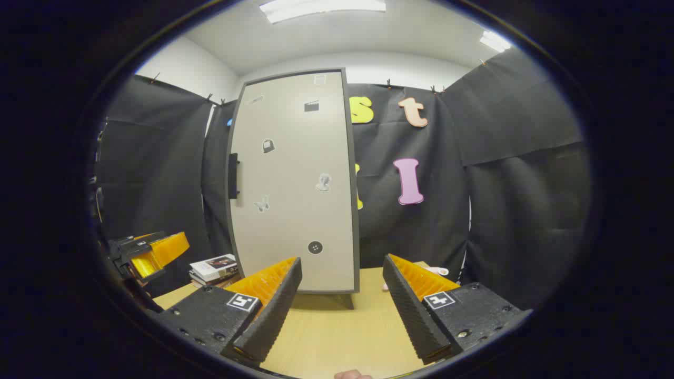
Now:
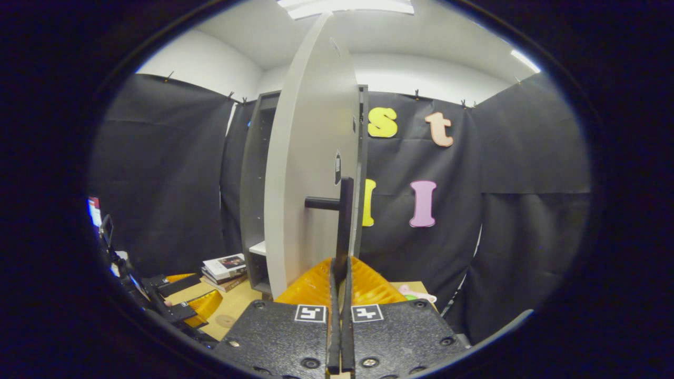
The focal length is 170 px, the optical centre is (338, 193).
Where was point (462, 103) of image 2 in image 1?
[432, 89]
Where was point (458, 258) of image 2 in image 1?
[452, 230]
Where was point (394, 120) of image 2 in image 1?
[369, 107]
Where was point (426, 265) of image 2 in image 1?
[423, 245]
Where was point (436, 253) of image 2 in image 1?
[429, 228]
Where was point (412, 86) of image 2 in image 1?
[383, 76]
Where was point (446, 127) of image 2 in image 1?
[419, 110]
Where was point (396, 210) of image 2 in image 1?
[383, 190]
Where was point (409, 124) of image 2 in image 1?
[384, 110]
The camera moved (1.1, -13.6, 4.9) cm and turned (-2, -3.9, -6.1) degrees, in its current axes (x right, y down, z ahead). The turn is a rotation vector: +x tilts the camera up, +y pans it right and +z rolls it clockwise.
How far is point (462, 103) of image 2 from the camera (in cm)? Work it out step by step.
Match in image 1: (432, 89)
Lens distortion: too large to triangulate
Depth: about 82.2 cm
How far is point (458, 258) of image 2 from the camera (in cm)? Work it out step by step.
Match in image 1: (452, 230)
Lens distortion: too large to triangulate
Depth: about 77.6 cm
